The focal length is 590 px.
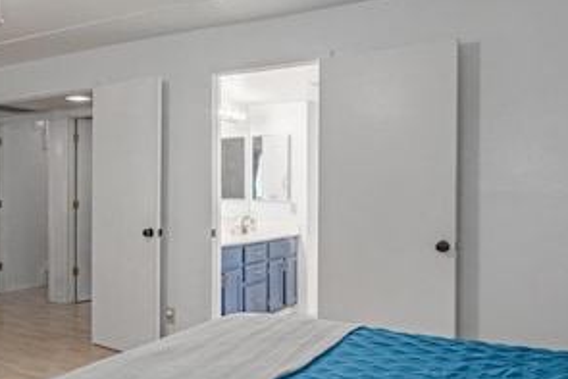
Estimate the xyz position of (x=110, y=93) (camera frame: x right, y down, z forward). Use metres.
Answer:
(-1.38, -0.76, 4.48)

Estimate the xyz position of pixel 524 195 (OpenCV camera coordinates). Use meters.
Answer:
(1.26, 0.03, 3.43)

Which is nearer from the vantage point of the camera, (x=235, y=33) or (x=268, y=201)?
(x=235, y=33)

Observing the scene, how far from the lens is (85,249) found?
6.54 m

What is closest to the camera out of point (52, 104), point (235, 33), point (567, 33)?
point (567, 33)

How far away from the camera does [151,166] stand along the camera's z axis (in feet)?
14.2

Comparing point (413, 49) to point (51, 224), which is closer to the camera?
point (413, 49)

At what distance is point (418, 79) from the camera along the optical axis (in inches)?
138

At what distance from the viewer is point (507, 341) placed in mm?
3439

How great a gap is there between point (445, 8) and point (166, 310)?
279 centimetres

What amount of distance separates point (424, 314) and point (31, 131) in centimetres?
562

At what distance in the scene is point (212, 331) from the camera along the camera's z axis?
7.53 ft

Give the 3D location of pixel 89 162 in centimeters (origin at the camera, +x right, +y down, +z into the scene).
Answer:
(-228, -32, 656)

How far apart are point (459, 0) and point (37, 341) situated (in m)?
3.97

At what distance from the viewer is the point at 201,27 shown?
4.23 metres

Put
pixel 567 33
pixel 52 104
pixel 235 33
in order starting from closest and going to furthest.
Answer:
pixel 567 33
pixel 235 33
pixel 52 104

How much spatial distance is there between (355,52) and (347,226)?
108 cm

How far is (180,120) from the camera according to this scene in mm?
4340

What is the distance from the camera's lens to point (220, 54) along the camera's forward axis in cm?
421

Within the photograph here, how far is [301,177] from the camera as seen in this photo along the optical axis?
20.5ft

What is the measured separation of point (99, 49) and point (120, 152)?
3.03ft

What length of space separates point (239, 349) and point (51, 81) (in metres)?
3.70

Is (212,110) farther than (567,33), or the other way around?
(212,110)
